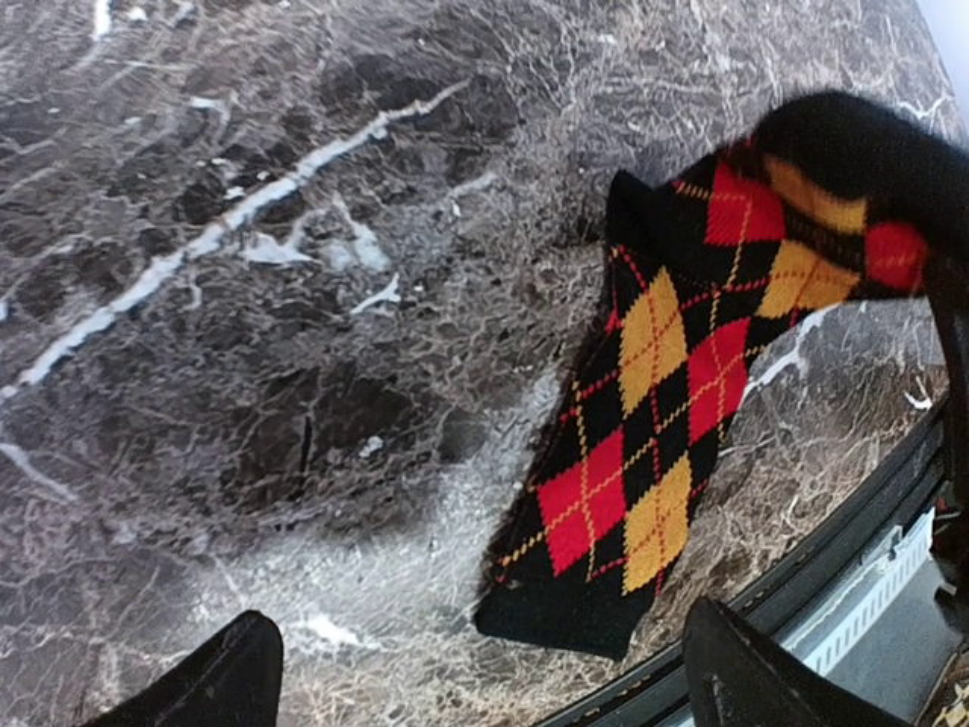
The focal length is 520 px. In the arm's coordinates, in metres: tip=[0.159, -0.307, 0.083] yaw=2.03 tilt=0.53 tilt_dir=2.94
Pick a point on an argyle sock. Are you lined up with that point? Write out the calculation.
Argyle sock: pixel (630, 417)
Going straight down, the gripper lands at: (402, 526)
Offset right in the image ~ 0.080 m
Offset up in the image ~ 0.032 m
Image right, in the arm's axes = (cos(yaw), sin(yaw)) = (cos(2.03), sin(2.03)) = (-0.443, 0.896)
Image up, in the arm's axes = (-sin(yaw), cos(yaw)) = (-0.896, -0.443)
Move = offset right * image right + offset up * image up = 0.080 * (-0.443, 0.896) + 0.032 * (-0.896, -0.443) = (-0.064, 0.058) m
Target = tip + move = (0.159, -0.307) + (-0.064, 0.058) = (0.095, -0.249) m
Length of the move = sqrt((-0.064)**2 + 0.058**2) = 0.086 m
Lined up (within 0.02 m)? 0.086 >= 0.02, so no
